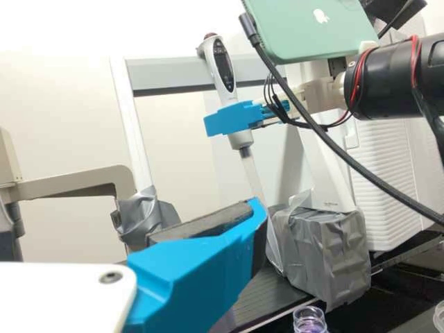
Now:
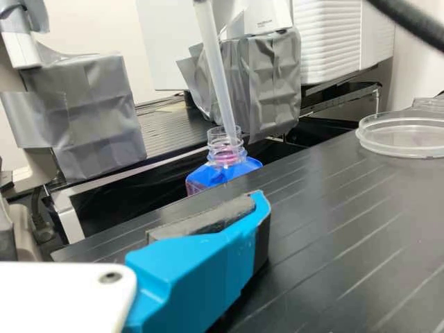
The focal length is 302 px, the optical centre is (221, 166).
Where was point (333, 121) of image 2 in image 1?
[402, 264]
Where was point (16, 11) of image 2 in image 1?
[159, 225]
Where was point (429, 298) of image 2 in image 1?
out of view
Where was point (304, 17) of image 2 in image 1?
[365, 196]
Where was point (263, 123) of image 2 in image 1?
[339, 292]
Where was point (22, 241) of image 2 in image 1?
out of view
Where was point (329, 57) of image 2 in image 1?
[392, 228]
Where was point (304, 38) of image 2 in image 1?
[366, 213]
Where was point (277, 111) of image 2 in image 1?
[349, 279]
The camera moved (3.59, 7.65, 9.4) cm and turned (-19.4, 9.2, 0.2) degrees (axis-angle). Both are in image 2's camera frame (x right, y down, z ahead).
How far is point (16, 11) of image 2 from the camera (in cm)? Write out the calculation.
Match in image 1: (159, 225)
Lens distortion: small
Without the rotation = (159, 225) rotated by (19.4, -9.2, -0.2) degrees = (107, 122)
Parallax in y = 122 - 11 = 111 px
Pixels from centre = 122 - 166 = -44 px
Depth = (focal length * move down - pixels from centre * move ahead) / parallax = (302 * 7.65 - (-44) * 9.4) / 111 = (2310.3 - (-413.6)) / 111 = 2723.9 / 111 = 24.5 cm
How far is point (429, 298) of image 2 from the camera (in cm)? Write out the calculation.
Match in image 1: out of view, so can't triangulate
Depth by eye ≈ 12.6 cm
